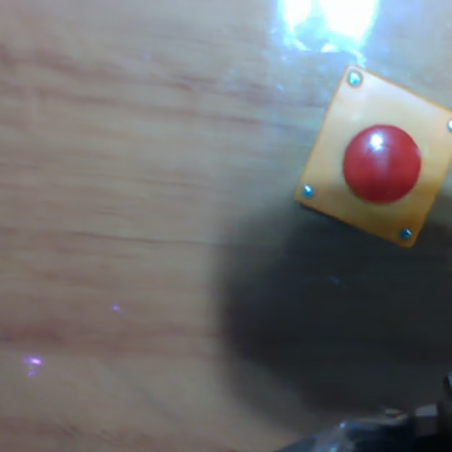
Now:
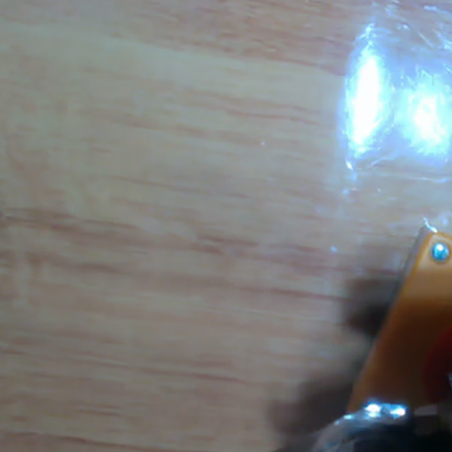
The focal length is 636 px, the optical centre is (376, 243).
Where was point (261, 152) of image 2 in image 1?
[218, 8]
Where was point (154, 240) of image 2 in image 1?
[136, 77]
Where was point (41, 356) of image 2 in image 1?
[52, 170]
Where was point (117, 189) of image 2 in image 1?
[104, 36]
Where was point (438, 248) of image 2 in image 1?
[353, 76]
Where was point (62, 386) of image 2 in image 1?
[71, 193]
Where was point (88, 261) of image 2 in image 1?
[84, 94]
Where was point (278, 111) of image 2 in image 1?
out of view
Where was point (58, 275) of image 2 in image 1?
[61, 105]
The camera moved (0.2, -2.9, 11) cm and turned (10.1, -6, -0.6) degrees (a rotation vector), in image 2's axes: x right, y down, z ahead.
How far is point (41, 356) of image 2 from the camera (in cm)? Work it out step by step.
In image 1: (52, 170)
Lens distortion: small
Corrected for the turn = (52, 170) rotated by (-10.1, 6, 0.6) degrees = (134, 280)
Parallax in x = 134 − 41 = 93 px
Pixels from centre = 134 − 376 = -242 px
Depth = (focal length × move right − pixels from centre × move ahead) / parallax = (636 × 0.2 − (-242) × 11) / 93 = (127.2 − (-2662)) / 93 = 2789.2 / 93 = 30.0 cm
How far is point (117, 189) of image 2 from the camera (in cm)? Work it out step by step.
In image 1: (104, 36)
Lens distortion: small
Corrected for the turn = (104, 36) rotated by (-10.1, 6, 0.6) degrees = (190, 157)
Parallax in x = 190 − 117 = 73 px
Pixels from centre = 190 − 376 = -186 px
Depth = (focal length × move right − pixels from centre × move ahead) / parallax = (636 × 0.2 − (-186) × 11) / 73 = (127.2 − (-2046)) / 73 = 2173.2 / 73 = 29.8 cm
